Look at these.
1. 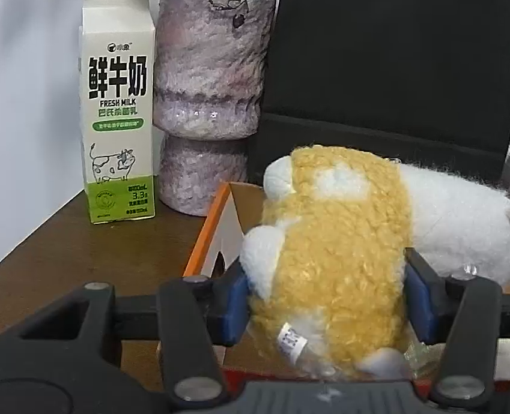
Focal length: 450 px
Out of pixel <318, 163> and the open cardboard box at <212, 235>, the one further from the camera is the open cardboard box at <212, 235>.
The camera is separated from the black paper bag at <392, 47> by 15.5 inches.
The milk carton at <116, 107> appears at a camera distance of 16.5 inches.
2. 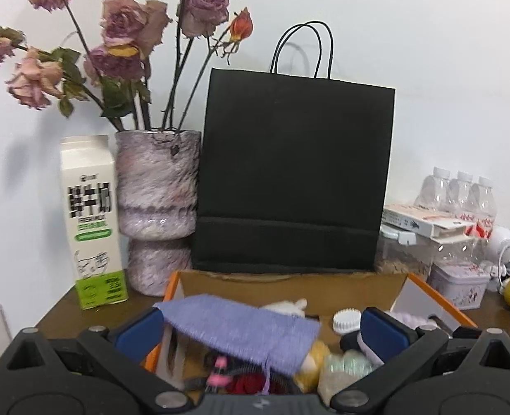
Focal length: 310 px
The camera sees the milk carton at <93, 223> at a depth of 14.3 inches.
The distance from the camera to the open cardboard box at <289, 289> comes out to 15.3 inches.
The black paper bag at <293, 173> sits 16.0 inches from the camera.
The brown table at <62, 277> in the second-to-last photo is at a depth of 14.9 inches.
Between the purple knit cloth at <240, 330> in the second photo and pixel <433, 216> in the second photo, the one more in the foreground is the purple knit cloth at <240, 330> in the second photo.
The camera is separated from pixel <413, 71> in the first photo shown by 15.6 inches.
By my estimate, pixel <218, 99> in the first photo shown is 17.0 inches from the camera.
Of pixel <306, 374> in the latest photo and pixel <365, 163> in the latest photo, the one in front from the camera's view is pixel <306, 374> in the latest photo.
